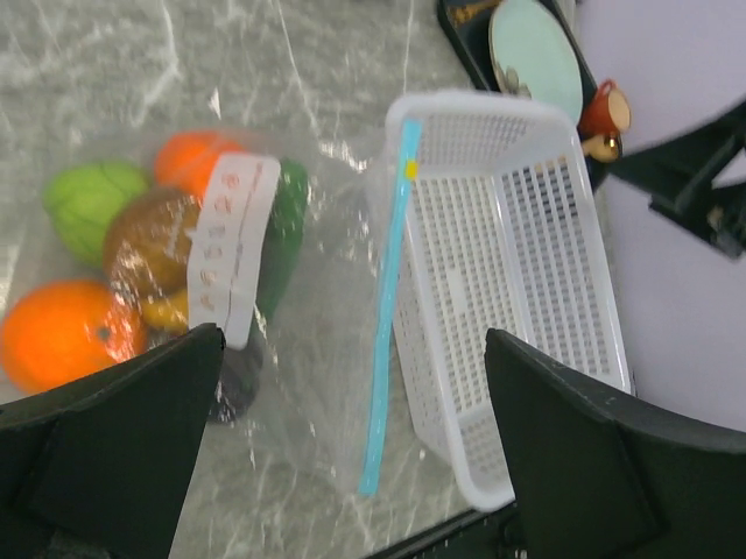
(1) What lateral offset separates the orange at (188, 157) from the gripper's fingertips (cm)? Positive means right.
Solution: -11.3
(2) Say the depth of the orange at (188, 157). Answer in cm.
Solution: 28.9
